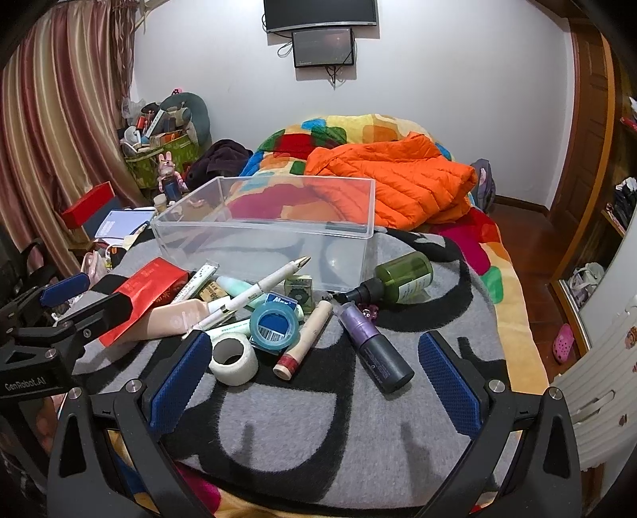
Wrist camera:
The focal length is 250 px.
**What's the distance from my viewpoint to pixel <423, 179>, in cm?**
51.4

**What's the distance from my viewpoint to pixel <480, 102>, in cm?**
117.5

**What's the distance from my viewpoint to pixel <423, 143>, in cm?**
62.0

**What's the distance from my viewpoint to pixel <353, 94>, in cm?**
139.8

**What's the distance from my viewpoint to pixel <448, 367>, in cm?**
7.7

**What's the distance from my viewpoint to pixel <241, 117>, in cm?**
160.0

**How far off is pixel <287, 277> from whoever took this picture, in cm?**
22.4

